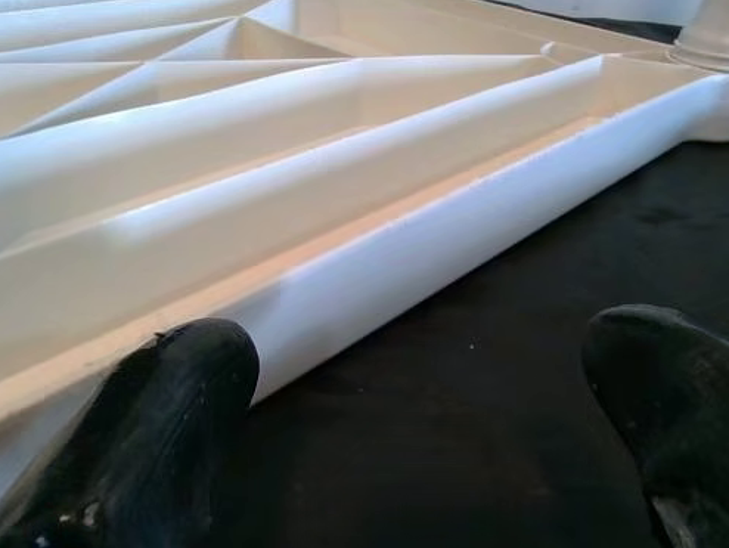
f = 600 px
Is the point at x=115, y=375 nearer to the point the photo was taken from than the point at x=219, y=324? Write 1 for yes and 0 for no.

1

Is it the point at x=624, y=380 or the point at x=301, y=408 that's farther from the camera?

The point at x=301, y=408 is the farther one.

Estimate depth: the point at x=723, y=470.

6.6 centimeters.

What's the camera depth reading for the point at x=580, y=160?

18.6 centimeters.

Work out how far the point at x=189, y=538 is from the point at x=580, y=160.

roughly 15.9 centimeters

